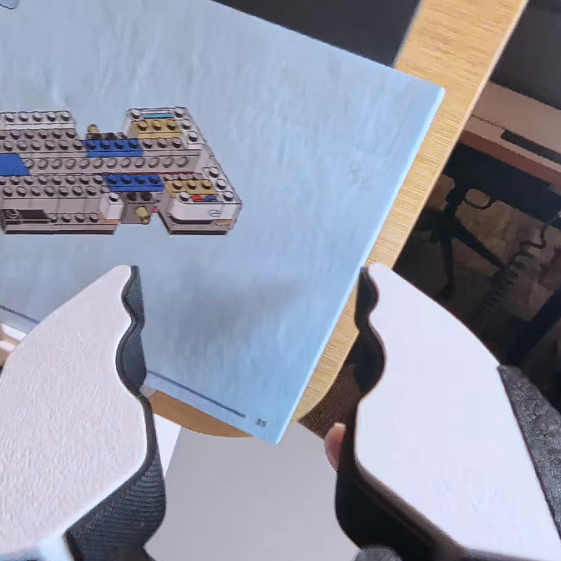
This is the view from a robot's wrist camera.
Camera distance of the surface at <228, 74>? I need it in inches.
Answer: That's 5.8 in.
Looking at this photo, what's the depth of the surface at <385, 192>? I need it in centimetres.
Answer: Roughly 14.8 cm from the viewpoint.
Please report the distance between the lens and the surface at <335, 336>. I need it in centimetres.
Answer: It's about 16.9 cm away.
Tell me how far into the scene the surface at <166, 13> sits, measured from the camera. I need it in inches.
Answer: It's 5.7 in away.
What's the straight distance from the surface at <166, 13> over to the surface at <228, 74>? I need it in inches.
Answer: I'd say 1.0 in.
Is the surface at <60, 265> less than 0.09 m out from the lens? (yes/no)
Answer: No.
